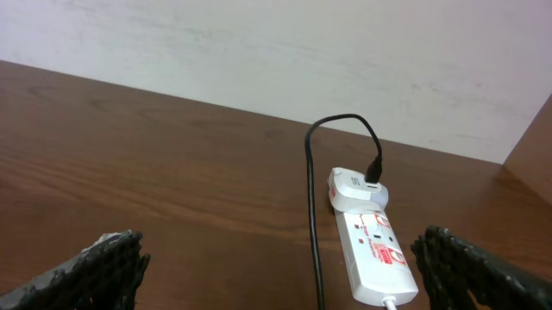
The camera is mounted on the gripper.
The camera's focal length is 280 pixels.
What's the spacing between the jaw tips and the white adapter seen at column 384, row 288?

8.5 inches

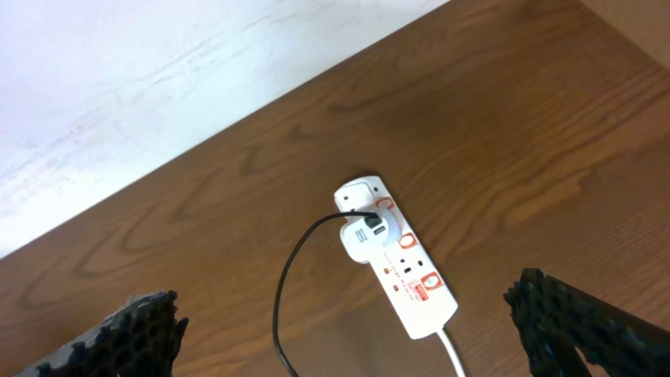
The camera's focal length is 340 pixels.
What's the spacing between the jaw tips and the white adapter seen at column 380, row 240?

11.9 inches

